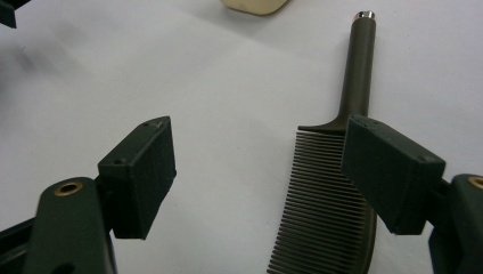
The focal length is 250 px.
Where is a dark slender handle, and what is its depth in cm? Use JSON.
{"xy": [355, 89], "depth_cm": 17.9}
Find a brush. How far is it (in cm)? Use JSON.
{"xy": [324, 242], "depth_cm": 13.9}
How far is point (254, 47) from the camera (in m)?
0.243
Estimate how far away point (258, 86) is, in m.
0.216
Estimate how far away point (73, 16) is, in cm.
37.7
